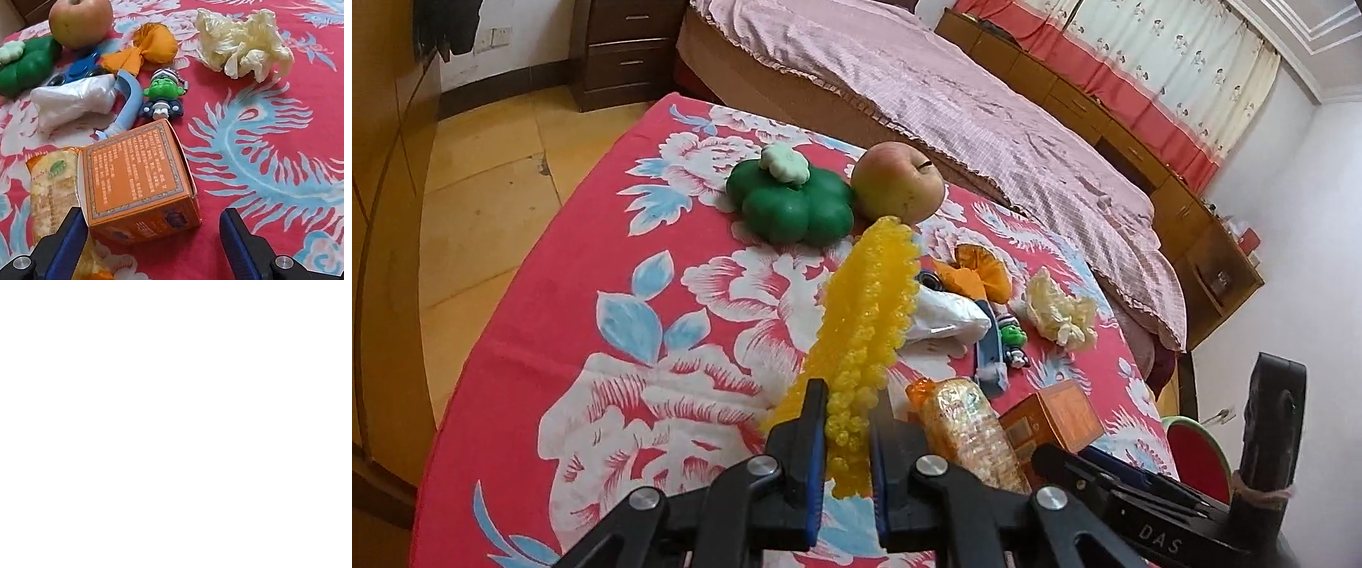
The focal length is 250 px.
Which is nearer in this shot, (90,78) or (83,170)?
(83,170)

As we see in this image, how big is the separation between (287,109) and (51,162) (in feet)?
0.541

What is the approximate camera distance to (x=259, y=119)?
0.166 meters

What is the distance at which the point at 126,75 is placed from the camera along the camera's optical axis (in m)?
0.187

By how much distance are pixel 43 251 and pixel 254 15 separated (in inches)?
7.35

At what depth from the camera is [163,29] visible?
20.6cm

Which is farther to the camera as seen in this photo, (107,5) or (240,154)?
(107,5)

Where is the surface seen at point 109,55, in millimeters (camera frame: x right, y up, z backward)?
(-57, 79, -223)

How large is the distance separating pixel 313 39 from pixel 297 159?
0.137 metres

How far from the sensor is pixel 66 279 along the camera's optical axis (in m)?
0.081

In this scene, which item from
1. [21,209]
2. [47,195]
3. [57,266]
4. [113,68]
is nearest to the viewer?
[57,266]

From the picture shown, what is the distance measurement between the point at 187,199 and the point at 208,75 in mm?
125

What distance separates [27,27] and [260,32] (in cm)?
164.8

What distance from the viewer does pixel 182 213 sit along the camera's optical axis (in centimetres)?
11.2

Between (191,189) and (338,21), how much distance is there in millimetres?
259

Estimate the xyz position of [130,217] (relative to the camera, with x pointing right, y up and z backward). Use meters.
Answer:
(-0.017, -0.032, -0.102)

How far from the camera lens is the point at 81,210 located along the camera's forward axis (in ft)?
0.354

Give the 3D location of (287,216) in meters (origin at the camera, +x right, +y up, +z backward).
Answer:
(0.065, -0.042, -0.126)

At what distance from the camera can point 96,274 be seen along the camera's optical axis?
0.373 ft

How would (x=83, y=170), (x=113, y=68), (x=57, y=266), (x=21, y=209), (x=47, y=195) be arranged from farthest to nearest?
1. (x=113, y=68)
2. (x=21, y=209)
3. (x=47, y=195)
4. (x=83, y=170)
5. (x=57, y=266)

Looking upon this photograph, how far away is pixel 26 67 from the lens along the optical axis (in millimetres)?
234

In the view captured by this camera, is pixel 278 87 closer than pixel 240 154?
No

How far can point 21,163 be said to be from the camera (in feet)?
0.620
